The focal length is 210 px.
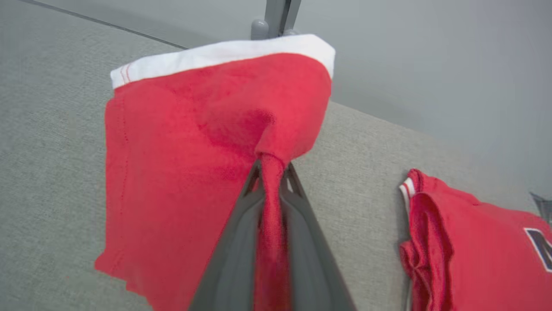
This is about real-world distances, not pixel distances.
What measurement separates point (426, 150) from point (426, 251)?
13.7 centimetres

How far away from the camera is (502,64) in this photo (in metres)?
0.381

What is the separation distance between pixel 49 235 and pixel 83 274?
0.039 m

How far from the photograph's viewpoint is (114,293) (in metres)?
0.141

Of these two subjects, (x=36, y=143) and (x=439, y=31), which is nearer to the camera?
(x=36, y=143)

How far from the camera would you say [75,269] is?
14.2 centimetres

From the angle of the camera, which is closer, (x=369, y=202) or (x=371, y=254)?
(x=371, y=254)

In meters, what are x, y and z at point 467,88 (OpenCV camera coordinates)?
(0.424, -0.140, 0.447)

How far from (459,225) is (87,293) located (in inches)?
11.54

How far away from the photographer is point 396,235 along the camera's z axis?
0.199 metres

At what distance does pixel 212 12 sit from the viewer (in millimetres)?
457

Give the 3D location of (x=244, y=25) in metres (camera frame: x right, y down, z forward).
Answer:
(-0.067, -0.280, 0.465)

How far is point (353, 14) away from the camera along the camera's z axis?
1.289ft

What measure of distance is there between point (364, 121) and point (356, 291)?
183 millimetres

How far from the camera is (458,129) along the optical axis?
553mm

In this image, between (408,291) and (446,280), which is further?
(408,291)

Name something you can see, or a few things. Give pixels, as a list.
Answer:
- garment [172, 172]

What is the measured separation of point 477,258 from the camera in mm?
171
